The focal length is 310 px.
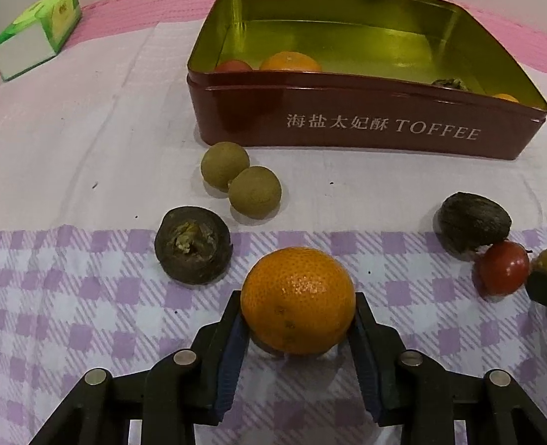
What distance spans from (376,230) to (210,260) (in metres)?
0.082

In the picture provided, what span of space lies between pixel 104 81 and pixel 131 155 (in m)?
0.112

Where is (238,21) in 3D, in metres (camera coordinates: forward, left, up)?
(0.252, 0.038, 0.195)

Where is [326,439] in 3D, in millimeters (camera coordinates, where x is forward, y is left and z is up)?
(102, -20, -90)

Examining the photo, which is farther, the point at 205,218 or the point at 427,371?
the point at 205,218

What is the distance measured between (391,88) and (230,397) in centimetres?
14.8

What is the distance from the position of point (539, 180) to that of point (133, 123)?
0.983 feet

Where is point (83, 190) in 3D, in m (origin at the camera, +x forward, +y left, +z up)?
(0.163, 0.117, 0.020)

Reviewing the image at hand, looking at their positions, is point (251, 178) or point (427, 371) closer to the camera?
point (427, 371)

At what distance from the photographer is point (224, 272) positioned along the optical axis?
0.139 m

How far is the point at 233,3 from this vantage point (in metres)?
0.232

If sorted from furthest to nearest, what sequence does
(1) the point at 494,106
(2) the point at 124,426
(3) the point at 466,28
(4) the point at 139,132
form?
1. (3) the point at 466,28
2. (4) the point at 139,132
3. (1) the point at 494,106
4. (2) the point at 124,426

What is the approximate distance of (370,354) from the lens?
0.263 ft

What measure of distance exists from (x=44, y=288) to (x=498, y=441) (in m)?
0.199

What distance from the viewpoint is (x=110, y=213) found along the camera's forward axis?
154 mm

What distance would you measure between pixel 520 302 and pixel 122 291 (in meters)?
0.210

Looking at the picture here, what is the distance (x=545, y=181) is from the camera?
0.539ft

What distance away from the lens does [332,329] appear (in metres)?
0.095

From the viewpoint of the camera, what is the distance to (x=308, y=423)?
10.6cm

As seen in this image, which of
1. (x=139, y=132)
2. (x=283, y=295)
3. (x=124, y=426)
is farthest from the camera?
(x=139, y=132)

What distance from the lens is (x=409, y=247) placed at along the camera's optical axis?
14.4 cm

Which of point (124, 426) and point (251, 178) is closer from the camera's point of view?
point (124, 426)

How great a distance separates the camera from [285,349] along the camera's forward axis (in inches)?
3.91
